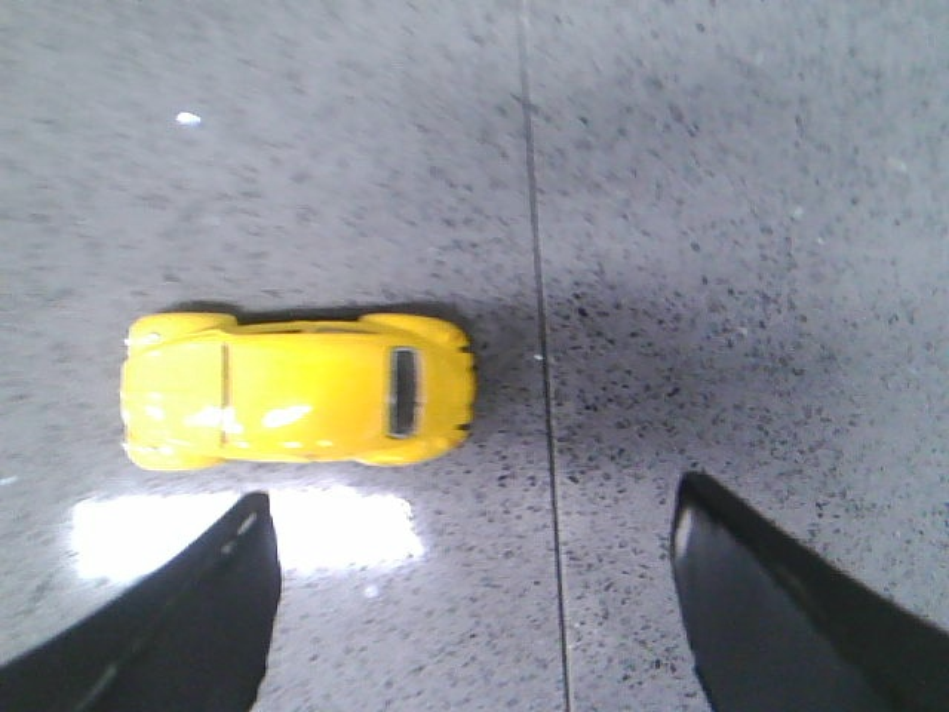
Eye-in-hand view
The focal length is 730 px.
What's the camera's distance to the yellow beetle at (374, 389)?
A. 396mm B. 745mm C. 210mm D. 1401mm
Answer: C
Checking alignment with the yellow beetle: does the arm go left or right?
A. right B. left
Answer: B
